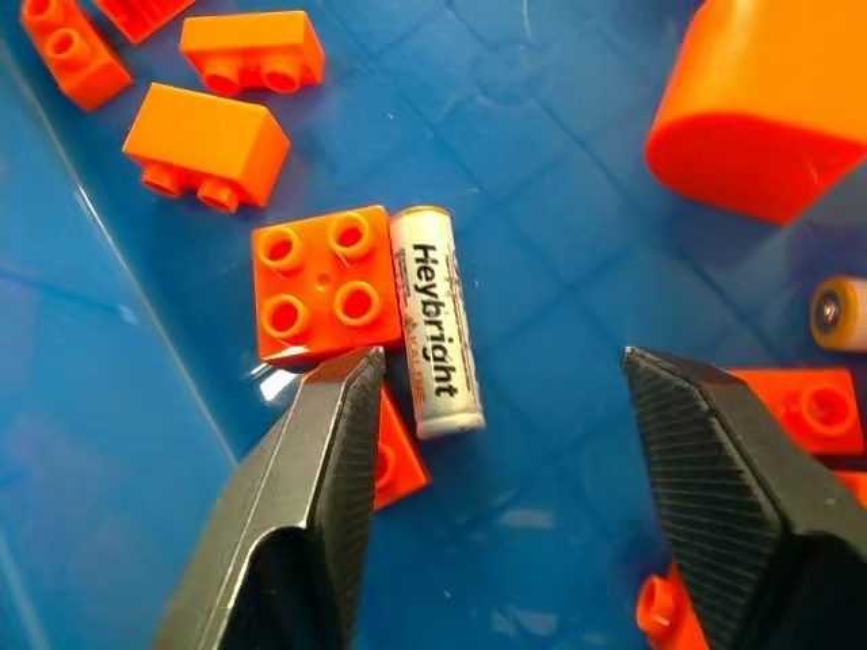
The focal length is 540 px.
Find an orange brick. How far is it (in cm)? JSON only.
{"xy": [324, 283], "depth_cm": 12.4}
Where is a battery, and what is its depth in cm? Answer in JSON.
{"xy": [436, 321], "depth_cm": 12.2}
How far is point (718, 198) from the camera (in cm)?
12.9
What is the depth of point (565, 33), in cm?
15.2
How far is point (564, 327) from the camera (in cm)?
12.8
